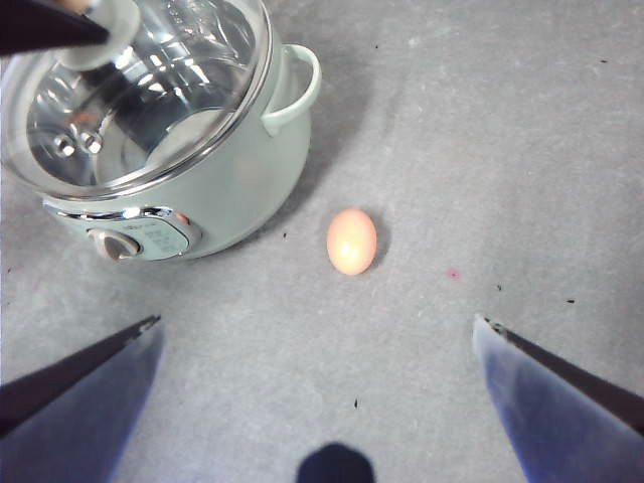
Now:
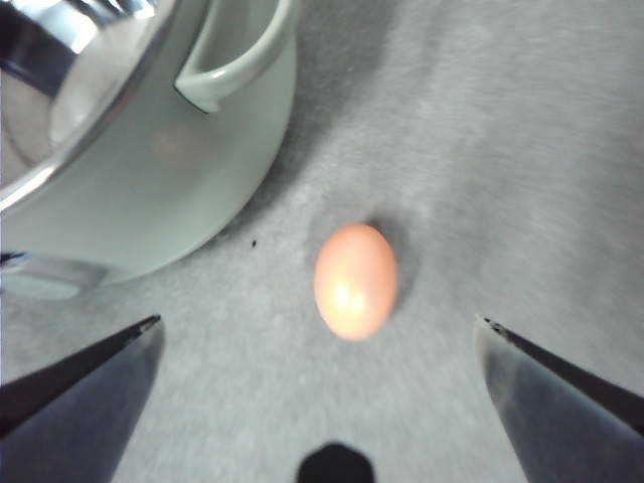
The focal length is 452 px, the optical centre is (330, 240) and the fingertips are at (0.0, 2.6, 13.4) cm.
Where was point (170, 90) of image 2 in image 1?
[257, 121]
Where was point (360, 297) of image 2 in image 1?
[356, 246]
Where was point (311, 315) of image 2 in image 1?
[324, 272]
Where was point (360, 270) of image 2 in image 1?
[355, 232]
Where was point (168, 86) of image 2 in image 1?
[257, 118]
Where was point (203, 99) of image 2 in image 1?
[273, 126]
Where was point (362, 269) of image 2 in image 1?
[356, 232]
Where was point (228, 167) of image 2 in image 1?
[274, 179]
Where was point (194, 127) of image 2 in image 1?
[264, 146]
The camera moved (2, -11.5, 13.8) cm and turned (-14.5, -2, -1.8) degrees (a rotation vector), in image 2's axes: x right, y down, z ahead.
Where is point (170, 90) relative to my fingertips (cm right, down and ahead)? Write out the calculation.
Same point in image 1: (257, 121)
Lens distortion: small
Without the rotation = (257, 121) rotated by (14.5, 2, 1.8) degrees = (272, -14)
Shift in y = -14 - 90 = -104 px
Pixels from centre = -14 - 240 = -254 px
Depth = (focal length * move down - pixels from centre * move ahead) / shift = (452 * (-11.5) - (-254) * 13.8) / (-104) = (-5198 - (-3505.2)) / (-104) = -1692.8 / (-104) = 16.3 cm
Right of the camera = (x - centre x) * depth / focal length = (170 - 330) * 16.3 / 452 = -5.8 cm
Down from the camera = (y - centre y) * depth / focal length = (90 - 240) * 16.3 / 452 = -5.4 cm
Offset = (right, down, depth) - fingertips = (-5.8, -5.4, 16.3) - (0.0, 2.6, 13.4) = (-5.8, -8.0, 2.9) cm
If I closed now, would that point be between the fingertips? no
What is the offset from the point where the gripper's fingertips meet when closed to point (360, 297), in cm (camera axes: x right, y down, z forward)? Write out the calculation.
Same point in image 1: (356, 246)
Lens distortion: small
Without the rotation = (356, 246) rotated by (14.5, 2, 1.8) degrees = (375, 130)
Shift in y = 130 - 297 = -167 px
Pixels from centre = 130 - 240 = -110 px
Depth = (focal length * move down - pixels from centre * move ahead) / shift = (452 * (-11.5) - (-110) * 13.8) / (-167) = (-5198 - (-1518)) / (-167) = -3680 / (-167) = 22.0 cm
Right of the camera = (x - centre x) * depth / focal length = (360 - 330) * 22.0 / 452 = 1.5 cm
Down from the camera = (y - centre y) * depth / focal length = (297 - 240) * 22.0 / 452 = 2.8 cm
Offset = (right, down, depth) - fingertips = (1.5, 2.8, 22.0) - (0.0, 2.6, 13.4) = (1.5, 0.2, 8.6) cm
If I closed now, would that point be between the fingertips? no
